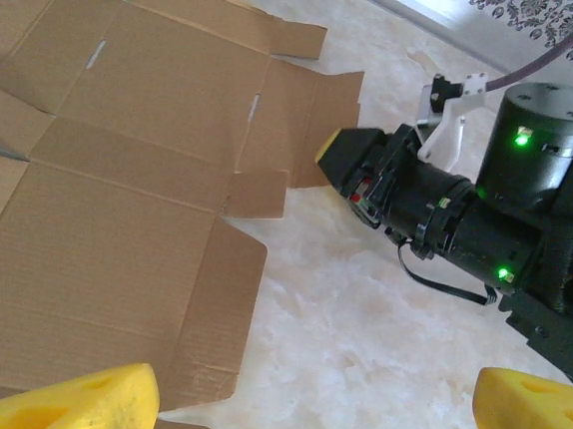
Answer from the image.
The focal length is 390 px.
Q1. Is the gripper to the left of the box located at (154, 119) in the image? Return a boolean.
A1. False

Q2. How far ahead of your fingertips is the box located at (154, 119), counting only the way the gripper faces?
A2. Roughly 285 mm

